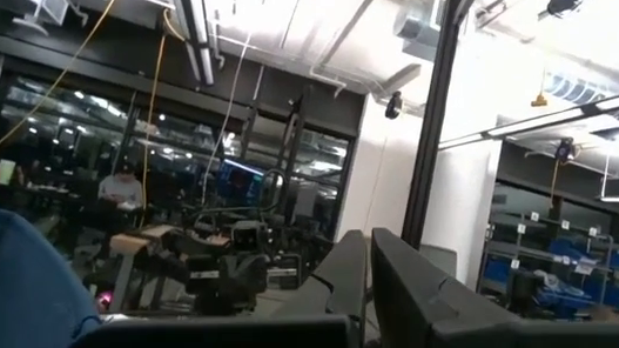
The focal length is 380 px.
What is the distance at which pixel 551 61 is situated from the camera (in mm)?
3006

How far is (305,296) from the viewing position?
0.220 feet

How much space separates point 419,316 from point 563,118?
3402 mm

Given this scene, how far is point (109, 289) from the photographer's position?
2.451 m

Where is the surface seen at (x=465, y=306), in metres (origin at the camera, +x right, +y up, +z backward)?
(0.026, -0.022, -0.061)

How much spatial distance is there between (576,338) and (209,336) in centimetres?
3.4

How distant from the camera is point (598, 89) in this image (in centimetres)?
296.9

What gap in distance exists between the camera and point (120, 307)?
6.609ft

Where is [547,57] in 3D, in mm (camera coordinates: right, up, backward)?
(1979, 972, -3012)

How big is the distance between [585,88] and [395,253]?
3.725m

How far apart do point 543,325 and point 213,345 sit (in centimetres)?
3.1

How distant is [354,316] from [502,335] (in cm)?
2.5

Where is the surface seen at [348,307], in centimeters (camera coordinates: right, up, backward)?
(0.6, -2.2, -6.2)

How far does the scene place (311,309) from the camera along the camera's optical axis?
0.061m

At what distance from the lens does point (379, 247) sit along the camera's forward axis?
0.293ft

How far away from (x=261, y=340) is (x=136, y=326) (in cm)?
1.2

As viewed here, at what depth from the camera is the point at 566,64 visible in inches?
118.24

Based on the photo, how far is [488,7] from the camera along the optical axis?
2863 mm
